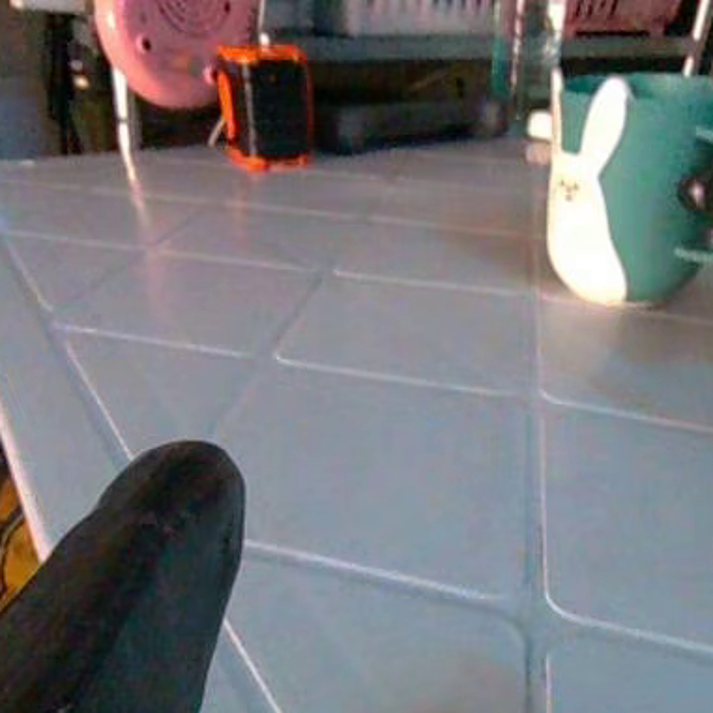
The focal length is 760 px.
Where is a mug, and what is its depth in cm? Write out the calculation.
Pixel: (633, 178)
Endpoints: (654, 73), (654, 302)
Span in pixels = 302 - 73 = 229 px
True span ≈ 10.3 cm
Depth = focal length · true span / span in pixels = 760 · 10.3 / 229 = 34.2 cm
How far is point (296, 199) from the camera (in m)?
0.521
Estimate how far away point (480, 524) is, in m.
0.213
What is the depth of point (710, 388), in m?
0.293
